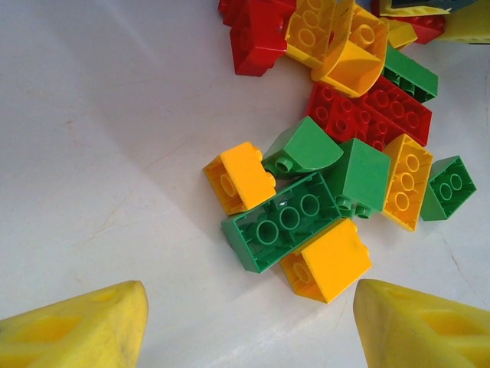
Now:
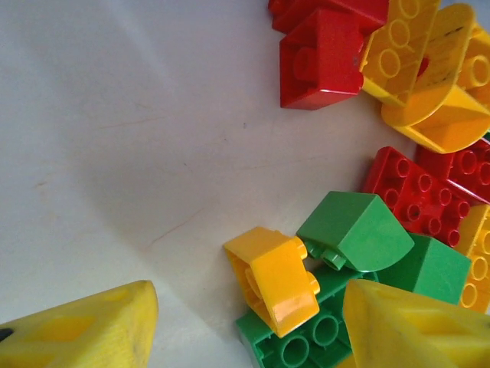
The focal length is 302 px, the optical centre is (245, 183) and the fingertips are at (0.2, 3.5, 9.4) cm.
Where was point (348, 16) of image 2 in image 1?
[269, 4]
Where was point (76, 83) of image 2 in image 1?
[90, 56]
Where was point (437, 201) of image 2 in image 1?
[359, 119]
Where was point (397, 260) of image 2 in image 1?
[333, 162]
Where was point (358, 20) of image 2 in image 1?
[277, 6]
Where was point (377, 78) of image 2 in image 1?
[299, 46]
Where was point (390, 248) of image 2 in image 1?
[326, 152]
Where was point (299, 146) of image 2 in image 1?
[253, 100]
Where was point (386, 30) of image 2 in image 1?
[301, 17]
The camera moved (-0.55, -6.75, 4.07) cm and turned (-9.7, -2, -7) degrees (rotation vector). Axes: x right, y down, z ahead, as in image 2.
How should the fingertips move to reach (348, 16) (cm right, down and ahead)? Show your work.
In image 1: (269, 4)
Lens distortion: small
With the camera's turn undone = (269, 4) rotated by (9.7, 2, 7) degrees = (311, -69)
Disparity in y = -69 − 16 = -85 px
Pixels from centre = -69 − 183 = -252 px
Depth = (focal length × move down − pixels from centre × move ahead) ÷ disparity = (302 × (-6.75) − (-252) × 4.07) ÷ (-85) = (-2038.5 − (-1025.64)) ÷ (-85) = -1012.86 ÷ (-85) = 11.9 cm
Right of the camera = (x − centre x) × depth ÷ focal length = (348 − 245) × 11.9 ÷ 302 = 4.1 cm
Down from the camera = (y − centre y) × depth ÷ focal length = (16 − 183) × 11.9 ÷ 302 = -6.6 cm
Offset = (right, down, depth) − fingertips = (4.1, -6.6, 11.9) − (0.2, 3.5, 9.4) = (3.9, -10.1, 2.5) cm
If I closed now, would that point be between the fingertips? no
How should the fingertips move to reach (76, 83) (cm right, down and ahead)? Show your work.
In image 1: (90, 56)
Lens distortion: small
With the camera's turn undone = (90, 56) rotated by (9.7, 2, 7) degrees = (110, -26)
Disparity in y = -26 − 83 = -109 px
Pixels from centre = -26 − 183 = -209 px
Depth = (focal length × move down − pixels from centre × move ahead) ÷ disparity = (302 × (-6.75) − (-209) × 4.07) ÷ (-109) = (-2038.5 − (-850.63)) ÷ (-109) = -1187.87 ÷ (-109) = 10.9 cm
Right of the camera = (x − centre x) × depth ÷ focal length = (76 − 245) × 10.9 ÷ 302 = -6.1 cm
Down from the camera = (y − centre y) × depth ÷ focal length = (83 − 183) × 10.9 ÷ 302 = -3.6 cm
Offset = (right, down, depth) − fingertips = (-6.1, -3.6, 10.9) − (0.2, 3.5, 9.4) = (-6.3, -7.1, 1.5) cm
If I closed now, would that point be between the fingertips? no
